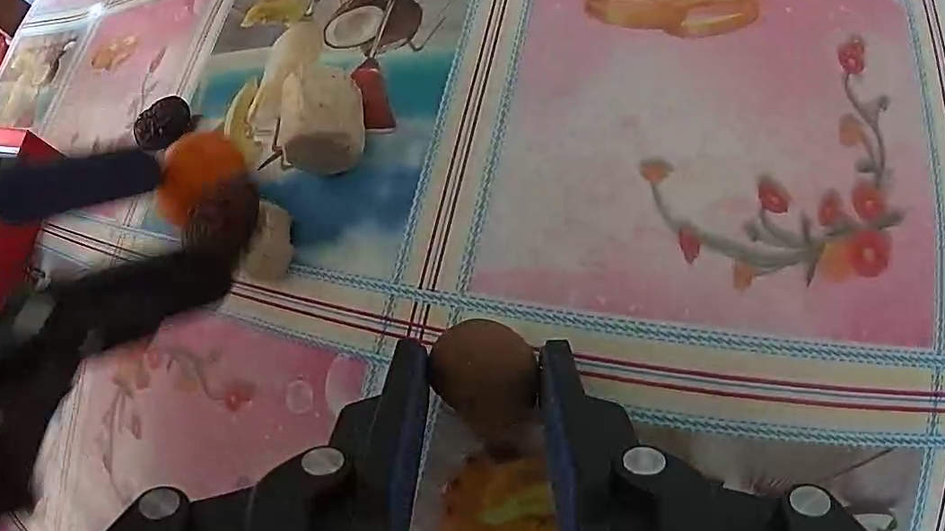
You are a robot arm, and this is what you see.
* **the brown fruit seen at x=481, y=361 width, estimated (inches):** 1.1
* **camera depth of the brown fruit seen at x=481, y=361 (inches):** 4.5
